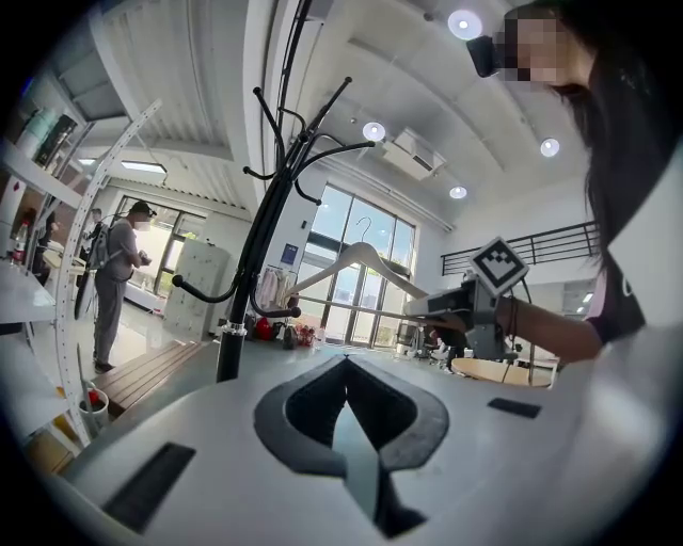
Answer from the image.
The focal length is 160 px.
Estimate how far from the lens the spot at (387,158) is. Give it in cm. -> 381.0 cm.
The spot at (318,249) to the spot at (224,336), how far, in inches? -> 151.8 in.
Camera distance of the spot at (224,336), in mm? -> 280 mm.
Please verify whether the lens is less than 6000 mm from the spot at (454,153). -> Yes.
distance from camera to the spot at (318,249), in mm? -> 4040 mm.
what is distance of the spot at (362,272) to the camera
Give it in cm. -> 458.4 cm.
